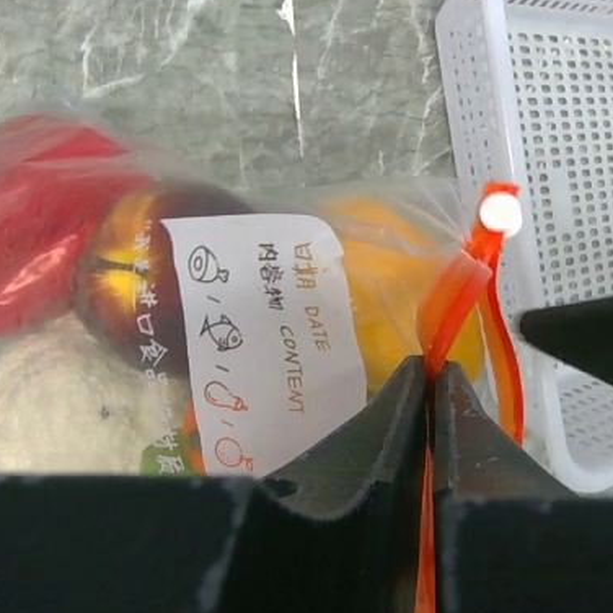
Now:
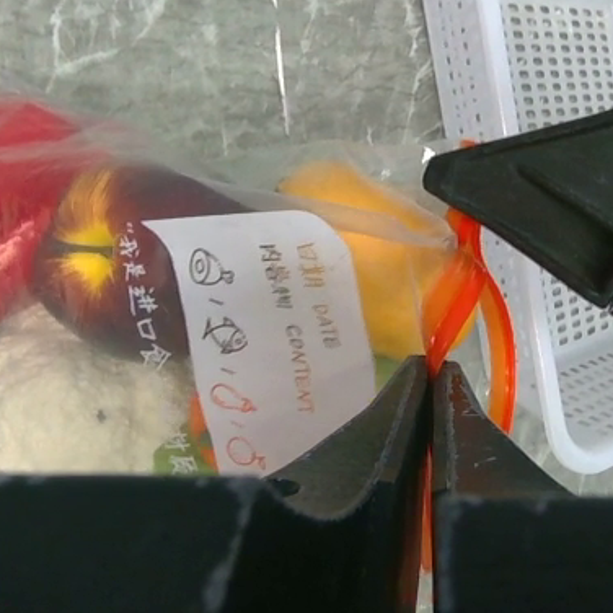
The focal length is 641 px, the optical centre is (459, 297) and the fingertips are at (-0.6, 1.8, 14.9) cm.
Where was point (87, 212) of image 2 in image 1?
[130, 228]
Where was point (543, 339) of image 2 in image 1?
[546, 361]
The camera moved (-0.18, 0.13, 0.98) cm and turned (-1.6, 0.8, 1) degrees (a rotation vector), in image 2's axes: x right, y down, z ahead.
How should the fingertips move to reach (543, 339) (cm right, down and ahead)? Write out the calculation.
Match in image 1: (546, 361)
Lens distortion: small
Corrected for the turn = (546, 361) rotated by (1.6, -0.8, -1) degrees = (538, 341)
Parallax in x = 538 − 543 = -5 px, too small to triangulate
Estimated depth ≈ 33.5 cm
Right of the camera = (x − centre x) × depth ÷ focal length = (543 − 459) × 33.5 ÷ 641 = 4.4 cm
Down from the camera = (y − centre y) × depth ÷ focal length = (339 − 297) × 33.5 ÷ 641 = 2.2 cm
From the fingertips = (right, down, depth) − fingertips = (4.4, 2.2, 33.5) − (-0.6, 1.8, 14.9) = (5.0, 0.4, 18.6) cm
Would the fingertips close on that exact spot? no
